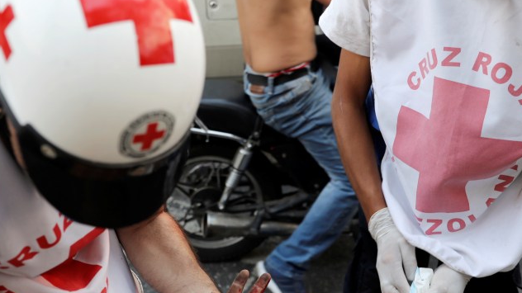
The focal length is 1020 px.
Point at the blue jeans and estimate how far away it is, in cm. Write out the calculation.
Position in the image: (320, 141)
Edges: (298, 78), (303, 275)
Size in pixels = √((303 − 298)² + (275 − 78)²) = 197 px
Physical size ≈ 72.9 cm
Distance from the camera = focal length × physical size / size in pixels = 1020 × 72.9 / 197 = 377.5 cm
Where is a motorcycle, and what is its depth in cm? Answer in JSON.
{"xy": [262, 176], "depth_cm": 402.0}
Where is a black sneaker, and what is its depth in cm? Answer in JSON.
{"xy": [288, 291], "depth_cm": 384.1}
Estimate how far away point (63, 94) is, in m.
2.028
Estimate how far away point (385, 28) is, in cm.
259.5
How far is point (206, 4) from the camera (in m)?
4.039
